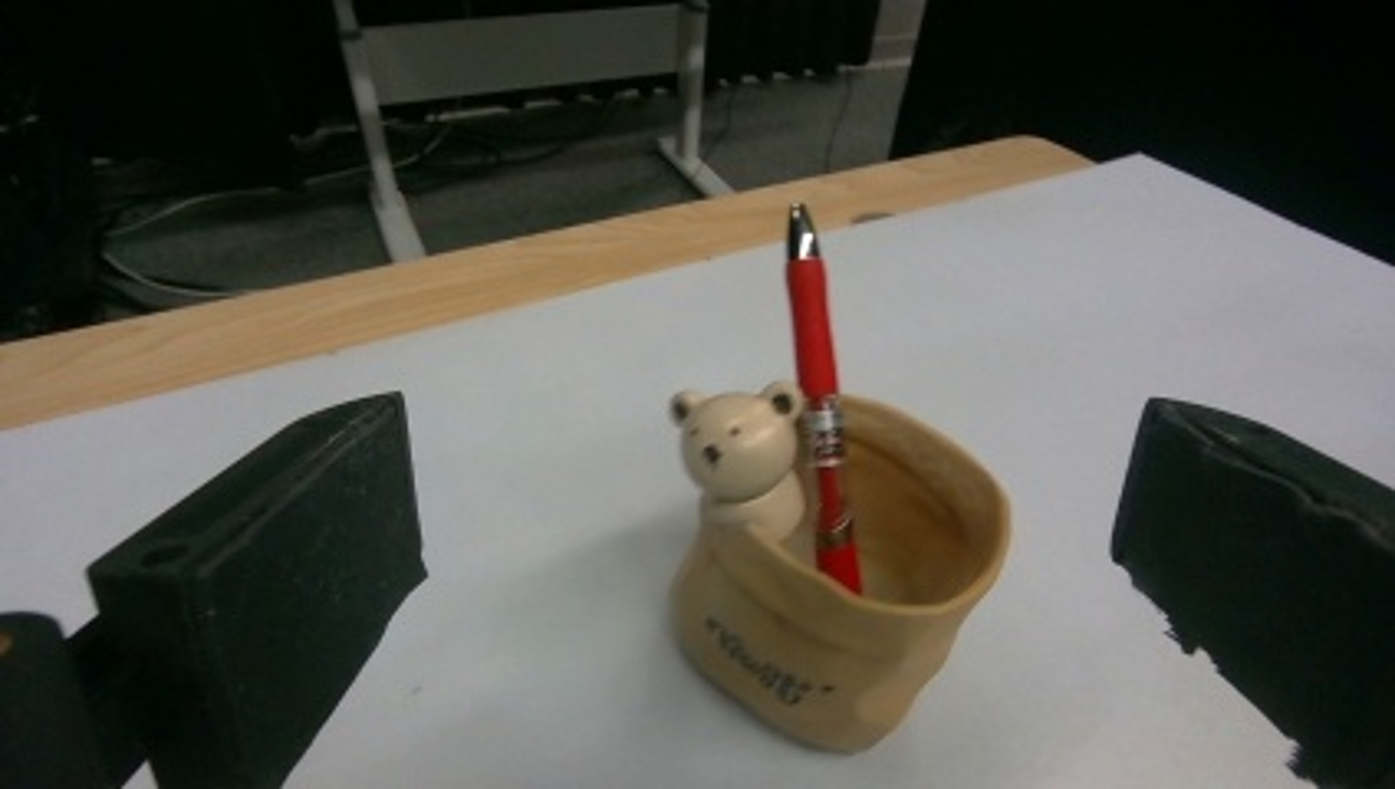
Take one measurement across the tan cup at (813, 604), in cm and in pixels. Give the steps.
Real size ≈ 9.4 cm
Edge pixels: (743, 701), (940, 434)
Apparent size = √((940 − 743)² + (701 − 434)²) = 332 px
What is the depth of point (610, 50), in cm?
163.8
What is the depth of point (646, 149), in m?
1.962
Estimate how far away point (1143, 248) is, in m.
0.450
